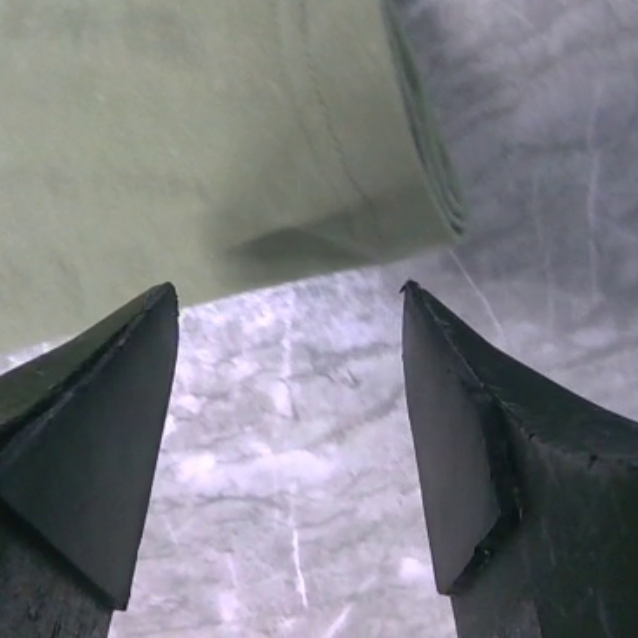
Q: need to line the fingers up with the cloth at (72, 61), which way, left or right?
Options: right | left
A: left
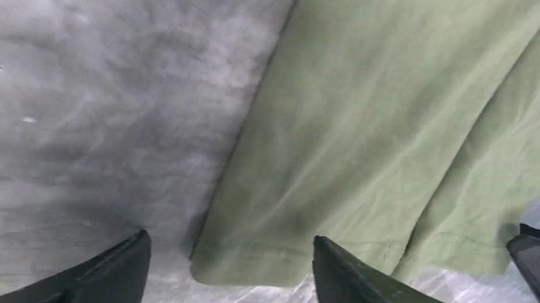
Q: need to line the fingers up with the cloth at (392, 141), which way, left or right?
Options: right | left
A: right
